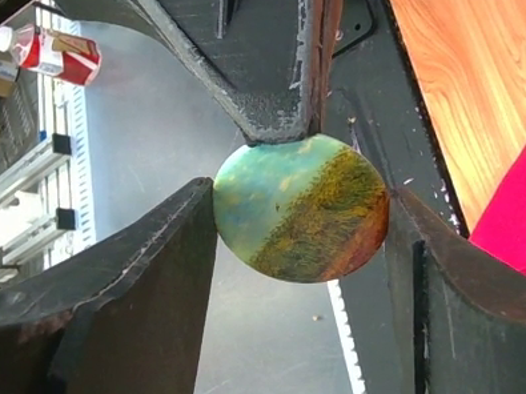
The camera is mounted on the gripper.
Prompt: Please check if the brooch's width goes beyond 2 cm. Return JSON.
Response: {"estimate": true}

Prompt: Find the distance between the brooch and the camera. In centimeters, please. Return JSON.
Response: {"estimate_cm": 13.4}

